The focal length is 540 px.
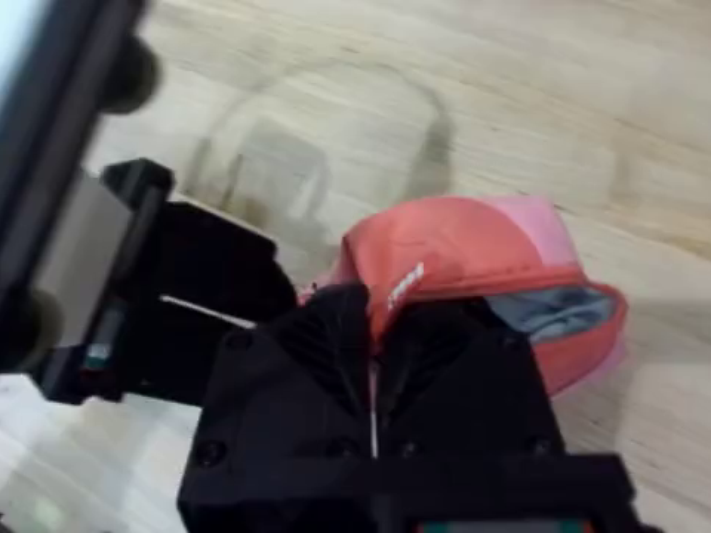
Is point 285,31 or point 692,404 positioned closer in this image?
point 692,404

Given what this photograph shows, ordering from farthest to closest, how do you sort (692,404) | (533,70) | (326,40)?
(326,40), (533,70), (692,404)

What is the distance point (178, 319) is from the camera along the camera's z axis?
0.760ft

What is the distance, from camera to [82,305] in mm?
193

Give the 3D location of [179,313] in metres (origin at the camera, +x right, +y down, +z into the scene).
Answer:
(-0.074, 0.020, 0.232)

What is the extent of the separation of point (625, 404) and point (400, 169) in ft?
0.673

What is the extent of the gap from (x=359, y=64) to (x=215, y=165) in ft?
0.427

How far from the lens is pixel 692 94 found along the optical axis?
12.90 inches

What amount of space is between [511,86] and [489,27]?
0.046m

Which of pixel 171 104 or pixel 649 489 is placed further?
pixel 171 104

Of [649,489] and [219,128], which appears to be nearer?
[649,489]

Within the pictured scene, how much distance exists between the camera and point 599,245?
0.333 metres

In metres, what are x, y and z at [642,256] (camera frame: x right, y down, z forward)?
(0.175, -0.006, 0.326)

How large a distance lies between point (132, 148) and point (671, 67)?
0.388 metres

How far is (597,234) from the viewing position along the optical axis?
1.095ft

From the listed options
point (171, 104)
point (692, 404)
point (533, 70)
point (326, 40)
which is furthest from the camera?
point (171, 104)

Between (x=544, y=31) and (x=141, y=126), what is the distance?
30.8 cm

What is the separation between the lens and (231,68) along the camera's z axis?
0.415 m

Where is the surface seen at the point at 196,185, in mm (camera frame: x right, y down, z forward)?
(-120, -61, 412)

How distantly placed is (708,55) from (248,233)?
301mm

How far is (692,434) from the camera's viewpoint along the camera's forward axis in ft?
1.013

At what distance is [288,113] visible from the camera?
0.399 metres

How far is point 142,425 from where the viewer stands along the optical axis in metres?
0.403
